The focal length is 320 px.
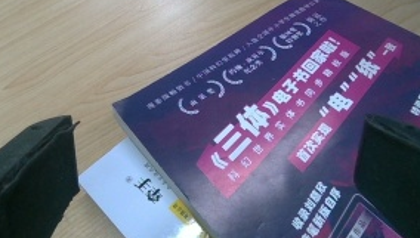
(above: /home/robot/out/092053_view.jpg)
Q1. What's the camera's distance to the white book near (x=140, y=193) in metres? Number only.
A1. 0.164

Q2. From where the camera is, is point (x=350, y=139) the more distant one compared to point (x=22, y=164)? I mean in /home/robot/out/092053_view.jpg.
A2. Yes

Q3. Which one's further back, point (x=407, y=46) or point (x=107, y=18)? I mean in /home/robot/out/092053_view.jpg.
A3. point (x=107, y=18)

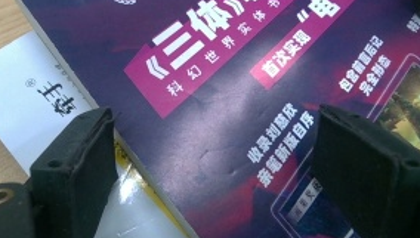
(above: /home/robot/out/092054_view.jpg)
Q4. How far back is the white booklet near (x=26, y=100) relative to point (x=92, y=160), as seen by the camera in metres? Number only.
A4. 0.039

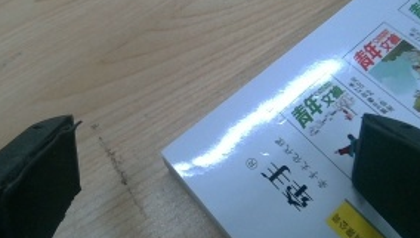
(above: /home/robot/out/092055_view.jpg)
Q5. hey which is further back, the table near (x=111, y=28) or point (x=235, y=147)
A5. table near (x=111, y=28)

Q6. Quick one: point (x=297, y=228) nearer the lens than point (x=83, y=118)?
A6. Yes

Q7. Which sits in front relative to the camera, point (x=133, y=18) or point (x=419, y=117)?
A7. point (x=419, y=117)

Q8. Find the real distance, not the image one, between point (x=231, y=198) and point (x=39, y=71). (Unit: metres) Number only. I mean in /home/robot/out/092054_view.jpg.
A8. 0.085

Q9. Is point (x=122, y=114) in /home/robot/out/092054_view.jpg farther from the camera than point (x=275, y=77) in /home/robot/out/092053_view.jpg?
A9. No

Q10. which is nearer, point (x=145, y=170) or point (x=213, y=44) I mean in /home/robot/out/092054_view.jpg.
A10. point (x=145, y=170)

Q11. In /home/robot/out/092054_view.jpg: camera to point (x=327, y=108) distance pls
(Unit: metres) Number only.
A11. 0.091

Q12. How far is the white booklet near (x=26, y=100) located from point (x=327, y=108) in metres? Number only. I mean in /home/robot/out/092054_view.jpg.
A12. 0.101

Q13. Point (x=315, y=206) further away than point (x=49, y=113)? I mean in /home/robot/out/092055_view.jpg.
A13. No

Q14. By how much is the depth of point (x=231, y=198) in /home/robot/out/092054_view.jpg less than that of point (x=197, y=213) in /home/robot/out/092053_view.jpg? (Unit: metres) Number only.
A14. 0.048

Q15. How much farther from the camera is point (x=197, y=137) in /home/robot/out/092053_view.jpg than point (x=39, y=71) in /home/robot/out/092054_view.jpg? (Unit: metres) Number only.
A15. 0.048

